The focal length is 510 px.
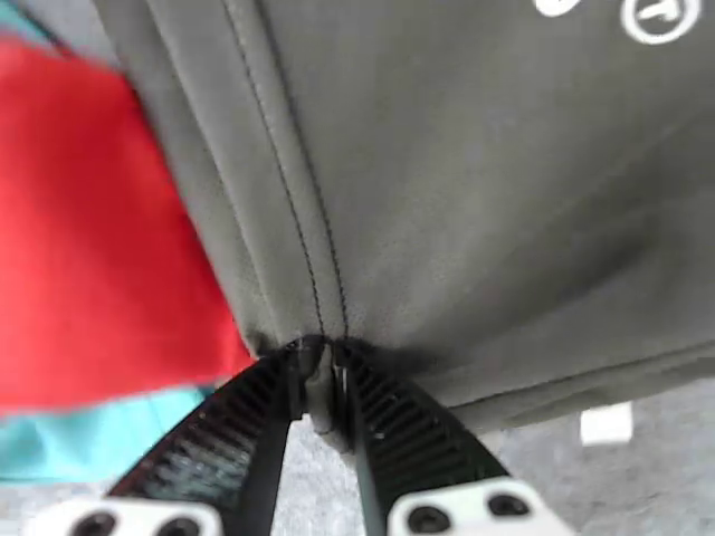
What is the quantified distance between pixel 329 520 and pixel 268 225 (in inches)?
4.58

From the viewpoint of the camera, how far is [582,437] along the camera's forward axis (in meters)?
0.163

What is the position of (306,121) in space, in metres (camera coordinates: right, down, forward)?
(-0.009, -0.032, 0.115)

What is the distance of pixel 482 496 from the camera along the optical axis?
0.235 ft

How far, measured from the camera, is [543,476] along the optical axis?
0.563ft

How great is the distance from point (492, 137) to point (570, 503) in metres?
0.135

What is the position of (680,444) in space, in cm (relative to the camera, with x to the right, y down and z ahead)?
(10.9, 5.9, 16.5)

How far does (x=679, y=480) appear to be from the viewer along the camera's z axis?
6.82 inches

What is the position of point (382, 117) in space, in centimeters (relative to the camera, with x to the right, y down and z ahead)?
(0.8, -3.3, 11.5)

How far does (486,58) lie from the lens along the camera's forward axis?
0.363ft

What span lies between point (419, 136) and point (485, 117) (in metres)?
0.015

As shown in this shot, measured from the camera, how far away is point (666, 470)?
6.73 inches

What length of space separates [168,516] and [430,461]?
4.0cm

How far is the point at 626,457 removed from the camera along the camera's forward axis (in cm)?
16.8

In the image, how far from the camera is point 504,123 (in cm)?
11.5

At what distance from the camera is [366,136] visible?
0.117m

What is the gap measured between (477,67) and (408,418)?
75 millimetres
